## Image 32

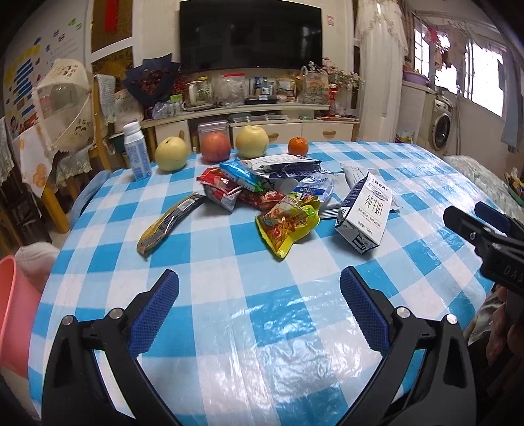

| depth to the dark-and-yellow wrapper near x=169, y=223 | 25 cm |
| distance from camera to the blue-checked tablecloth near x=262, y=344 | 14 cm |
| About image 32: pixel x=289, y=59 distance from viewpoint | 132 cm |
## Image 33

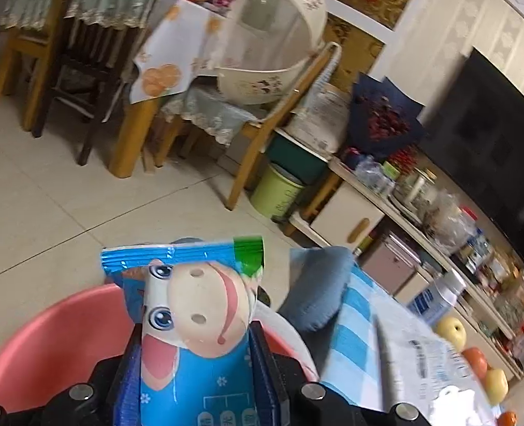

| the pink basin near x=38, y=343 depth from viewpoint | 13 cm |
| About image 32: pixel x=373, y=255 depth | 21 cm |
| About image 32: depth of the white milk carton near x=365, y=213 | 22 cm |
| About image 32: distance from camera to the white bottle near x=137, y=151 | 36 cm |
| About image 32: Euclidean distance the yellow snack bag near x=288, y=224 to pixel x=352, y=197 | 9 cm |
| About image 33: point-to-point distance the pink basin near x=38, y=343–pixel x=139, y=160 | 143 cm |
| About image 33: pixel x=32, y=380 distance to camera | 12 cm |
